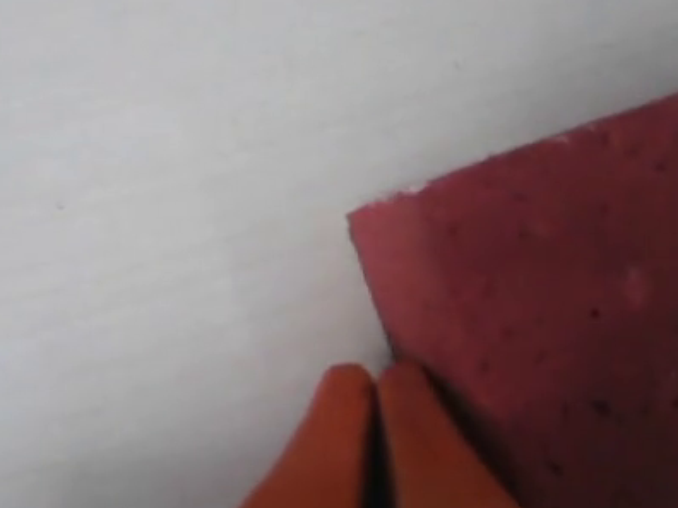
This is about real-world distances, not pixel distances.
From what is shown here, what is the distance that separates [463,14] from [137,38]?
0.056m

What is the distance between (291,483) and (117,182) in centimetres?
6.7

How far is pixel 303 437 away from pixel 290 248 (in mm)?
48

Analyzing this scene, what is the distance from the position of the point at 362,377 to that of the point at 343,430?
0.052 feet

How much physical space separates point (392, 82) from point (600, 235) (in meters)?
0.058

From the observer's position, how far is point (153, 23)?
0.450 feet

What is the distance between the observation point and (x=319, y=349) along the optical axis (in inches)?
5.48

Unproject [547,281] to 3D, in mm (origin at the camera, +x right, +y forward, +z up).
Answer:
(24, 96, -3)

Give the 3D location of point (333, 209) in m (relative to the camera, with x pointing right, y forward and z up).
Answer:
(-0.001, 0.140, 0.007)

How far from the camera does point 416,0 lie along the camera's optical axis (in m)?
0.145

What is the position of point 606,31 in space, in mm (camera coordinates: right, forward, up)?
(49, 151, 41)

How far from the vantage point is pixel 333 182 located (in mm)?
141

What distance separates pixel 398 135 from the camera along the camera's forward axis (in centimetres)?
14.3

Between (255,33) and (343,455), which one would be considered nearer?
(343,455)

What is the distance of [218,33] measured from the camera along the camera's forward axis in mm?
139

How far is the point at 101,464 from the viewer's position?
5.25 inches

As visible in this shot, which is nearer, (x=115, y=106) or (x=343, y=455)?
(x=343, y=455)

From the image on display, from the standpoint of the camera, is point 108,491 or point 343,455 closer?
point 343,455

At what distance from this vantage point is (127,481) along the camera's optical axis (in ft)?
0.439

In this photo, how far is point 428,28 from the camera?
0.145m

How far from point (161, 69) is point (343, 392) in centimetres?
6.4
